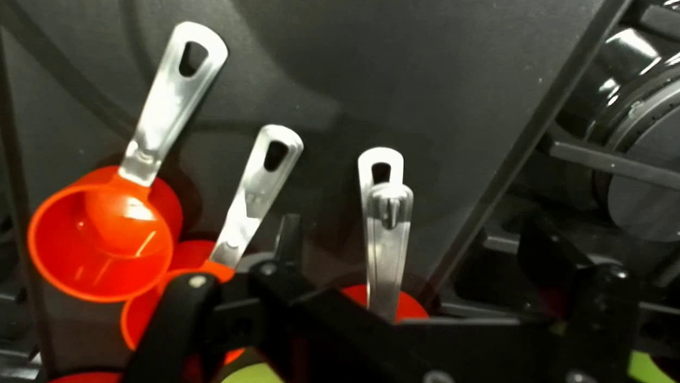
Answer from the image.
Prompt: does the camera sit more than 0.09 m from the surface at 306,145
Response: Yes.

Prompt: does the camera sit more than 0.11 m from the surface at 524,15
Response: Yes.

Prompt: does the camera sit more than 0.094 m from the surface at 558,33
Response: Yes.

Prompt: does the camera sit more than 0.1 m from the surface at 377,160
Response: Yes.

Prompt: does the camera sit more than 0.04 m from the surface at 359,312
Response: Yes.

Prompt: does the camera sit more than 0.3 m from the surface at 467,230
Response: No.

